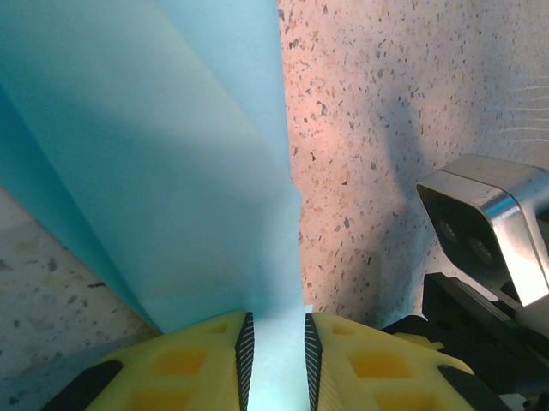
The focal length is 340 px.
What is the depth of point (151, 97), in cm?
6.7
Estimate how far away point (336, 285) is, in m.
0.132
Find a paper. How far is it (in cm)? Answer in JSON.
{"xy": [163, 167], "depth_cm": 7.2}
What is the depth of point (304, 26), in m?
0.094
